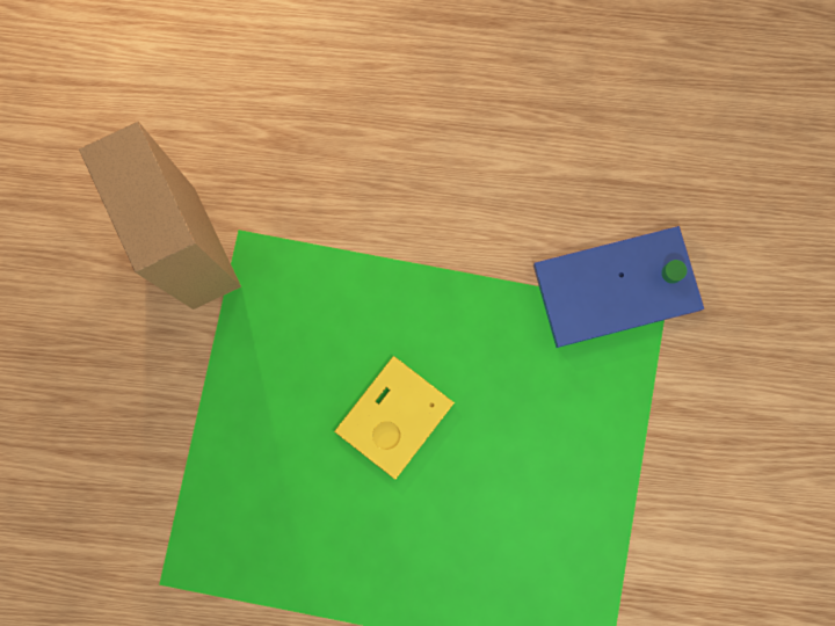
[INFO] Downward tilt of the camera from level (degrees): 82°
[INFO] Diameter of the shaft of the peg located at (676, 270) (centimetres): 2 centimetres
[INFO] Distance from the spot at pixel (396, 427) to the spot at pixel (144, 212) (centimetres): 37 centimetres
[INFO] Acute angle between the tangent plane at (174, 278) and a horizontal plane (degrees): 90°
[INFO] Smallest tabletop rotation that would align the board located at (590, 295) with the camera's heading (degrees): 76°
